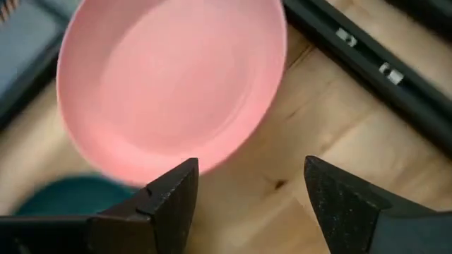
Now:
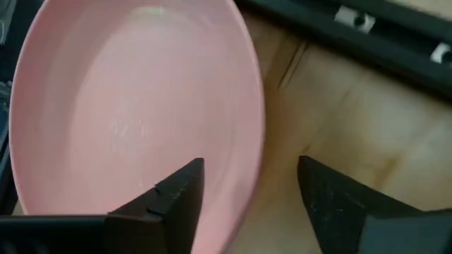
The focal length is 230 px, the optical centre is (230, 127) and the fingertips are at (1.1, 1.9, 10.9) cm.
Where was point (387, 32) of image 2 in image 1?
[362, 51]
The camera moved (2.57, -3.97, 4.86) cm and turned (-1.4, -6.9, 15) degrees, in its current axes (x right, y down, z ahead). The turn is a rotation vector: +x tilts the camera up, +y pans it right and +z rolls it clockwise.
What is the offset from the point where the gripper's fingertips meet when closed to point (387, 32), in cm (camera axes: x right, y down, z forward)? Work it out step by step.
Match in image 1: (362, 51)
Lens distortion: small
Corrected for the turn = (362, 51) rotated by (1.4, 6.9, -15) degrees = (375, 0)
Shift in y = 0 - 32 = -32 px
Pixels from centre = 0 - 127 = -127 px
Depth = (focal length * move down - pixels from centre * move ahead) / shift = (230 * (-3.97) - (-127) * 4.86) / (-32) = (-913.1 - (-617.22)) / (-32) = -295.88 / (-32) = 9.2 cm
Right of the camera = (x - centre x) * depth / focal length = (387 - 230) * 9.2 / 230 = 6.3 cm
Down from the camera = (y - centre y) * depth / focal length = (32 - 127) * 9.2 / 230 = -3.8 cm
Offset = (right, down, depth) - fingertips = (6.3, -3.8, 9.2) - (1.1, 1.9, 10.9) = (5.2, -5.7, -1.7) cm
Between the fingers? no
